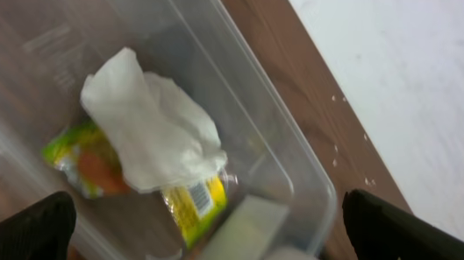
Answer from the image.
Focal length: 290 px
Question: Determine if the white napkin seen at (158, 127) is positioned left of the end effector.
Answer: Yes

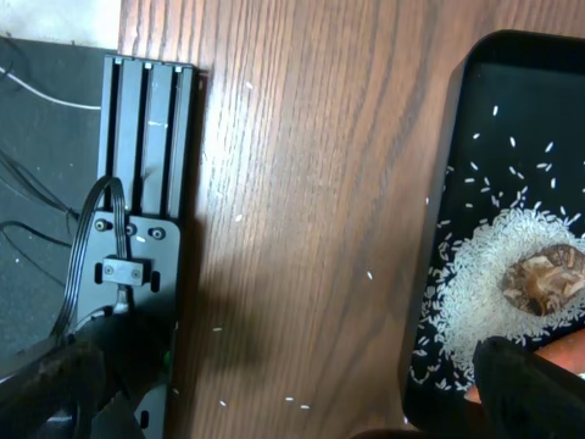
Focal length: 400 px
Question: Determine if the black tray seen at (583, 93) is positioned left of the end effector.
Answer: No

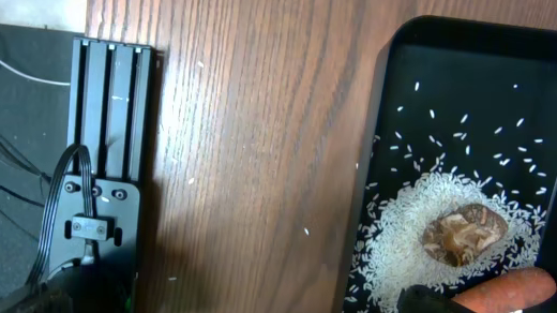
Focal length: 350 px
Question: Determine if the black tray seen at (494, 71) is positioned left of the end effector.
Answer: No

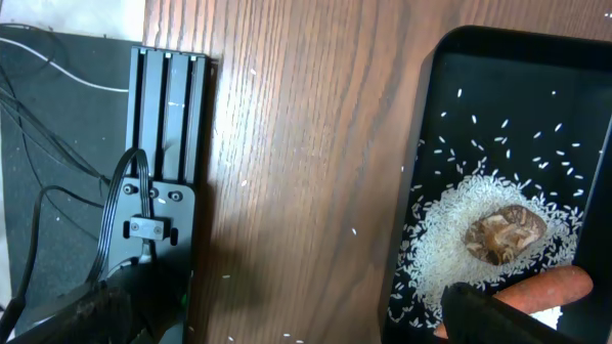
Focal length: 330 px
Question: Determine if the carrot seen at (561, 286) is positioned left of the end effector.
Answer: No

